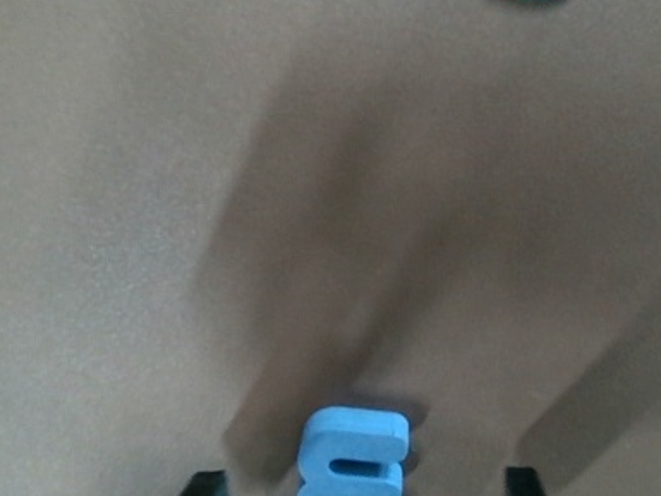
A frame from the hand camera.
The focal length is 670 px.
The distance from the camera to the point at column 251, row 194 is 5 in.
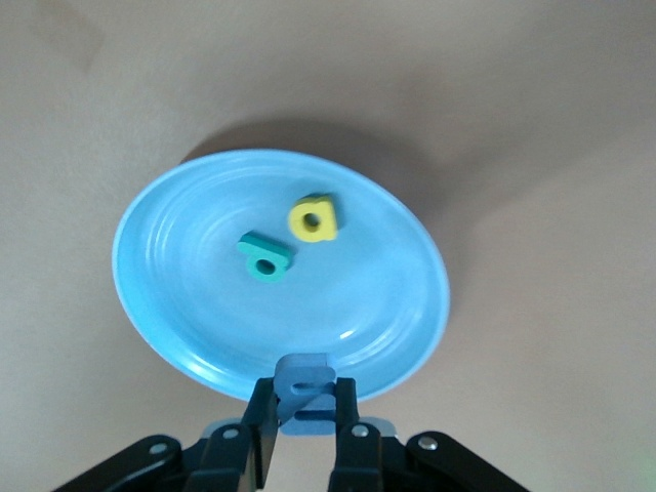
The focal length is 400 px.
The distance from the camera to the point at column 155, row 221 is 9 in.
